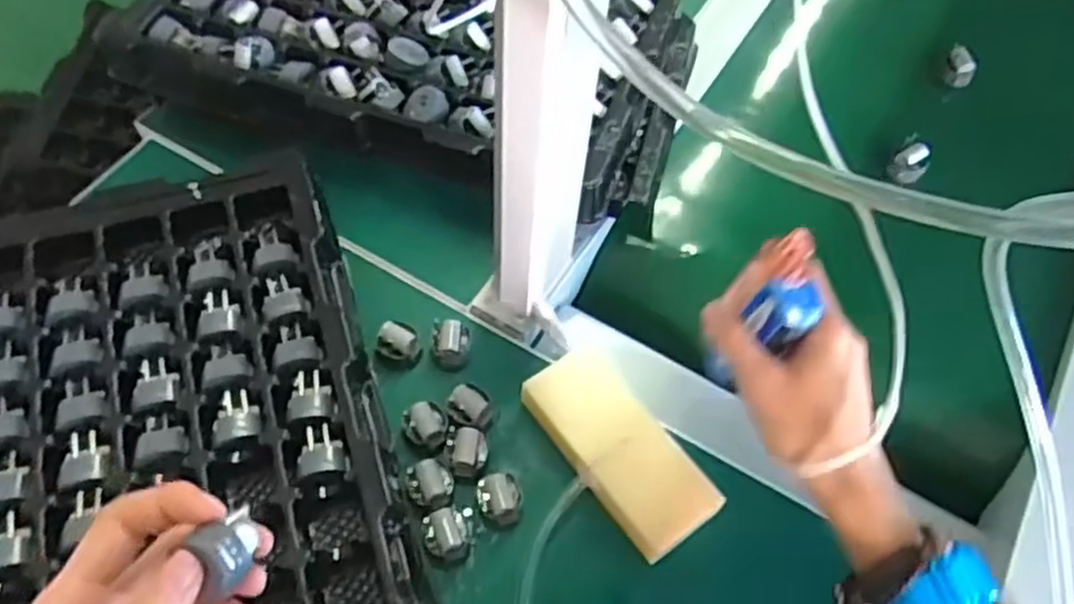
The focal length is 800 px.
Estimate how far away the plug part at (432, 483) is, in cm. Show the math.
Edges: (429, 458), (429, 509)
True size ~ 2.8 cm
Size in the image = 509 - 458 = 51 px
Distance = focal length * true size / size in the image = 800 * 2.8 / 51 = 43.9 cm
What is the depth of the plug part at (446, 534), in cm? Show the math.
Edges: (446, 506), (446, 563)
True size ~ 3.0 cm
Size in the image = 563 - 506 = 57 px
Distance = focal length * true size / size in the image = 800 * 3.0 / 57 = 42.1 cm
